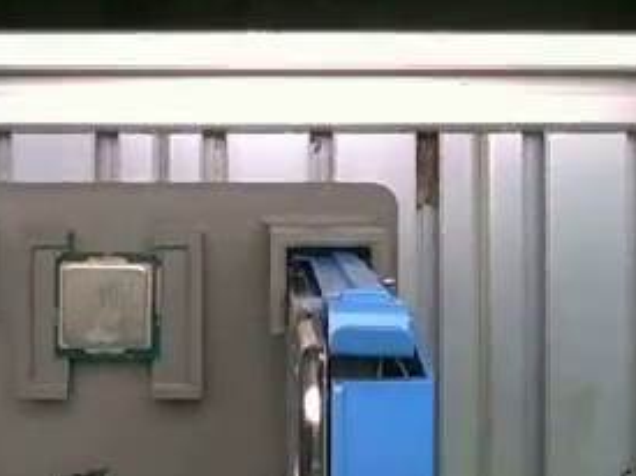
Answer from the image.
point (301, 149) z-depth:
13in
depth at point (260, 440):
13in
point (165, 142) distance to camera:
13in
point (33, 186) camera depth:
13in
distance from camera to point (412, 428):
7in
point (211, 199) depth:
13in
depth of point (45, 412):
13in
